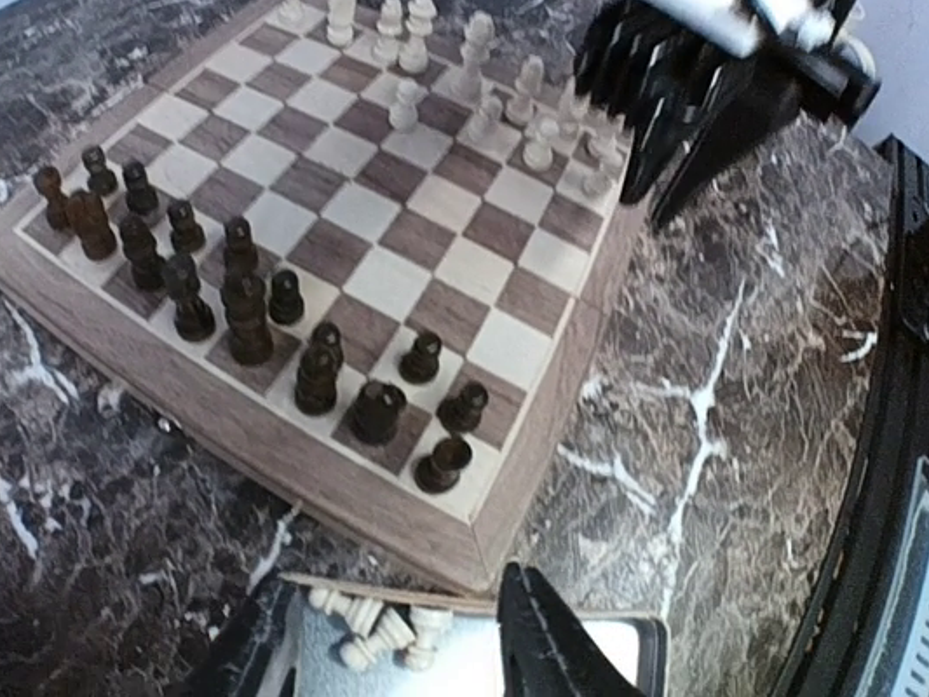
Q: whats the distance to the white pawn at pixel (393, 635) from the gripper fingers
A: 12.8 cm.
